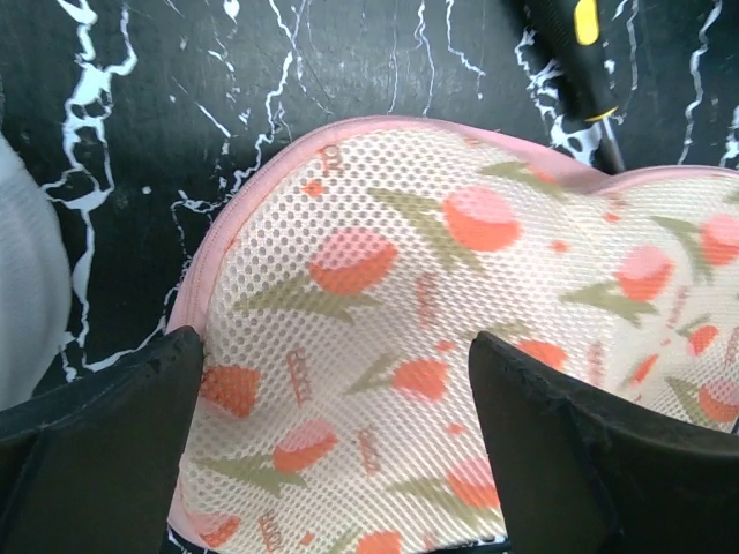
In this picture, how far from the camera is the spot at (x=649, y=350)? Approx. 0.236 metres
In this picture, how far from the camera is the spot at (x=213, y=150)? Approx. 0.209 metres
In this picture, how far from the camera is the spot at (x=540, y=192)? Approx. 0.191 metres
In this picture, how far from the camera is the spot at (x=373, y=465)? Approx. 0.193 metres
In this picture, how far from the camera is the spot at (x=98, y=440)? Approx. 0.085 metres
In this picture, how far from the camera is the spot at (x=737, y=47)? Approx. 0.256 metres
